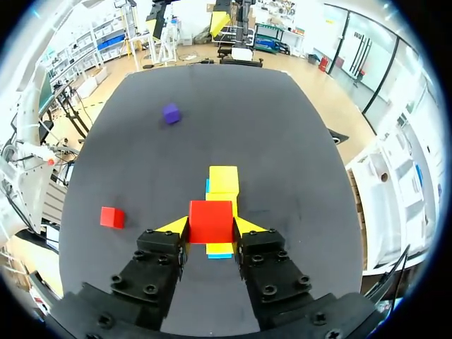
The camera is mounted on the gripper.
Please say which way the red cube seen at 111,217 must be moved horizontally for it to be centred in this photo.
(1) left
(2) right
2
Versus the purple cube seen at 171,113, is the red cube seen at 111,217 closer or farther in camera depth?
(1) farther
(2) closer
2
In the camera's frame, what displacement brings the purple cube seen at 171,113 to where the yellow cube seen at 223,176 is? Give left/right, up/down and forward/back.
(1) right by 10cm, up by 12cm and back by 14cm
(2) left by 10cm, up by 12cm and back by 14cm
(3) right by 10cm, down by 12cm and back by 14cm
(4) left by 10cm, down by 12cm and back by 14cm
3
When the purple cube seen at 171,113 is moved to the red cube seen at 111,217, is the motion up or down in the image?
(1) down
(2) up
1
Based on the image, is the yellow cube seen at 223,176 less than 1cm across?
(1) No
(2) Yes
1
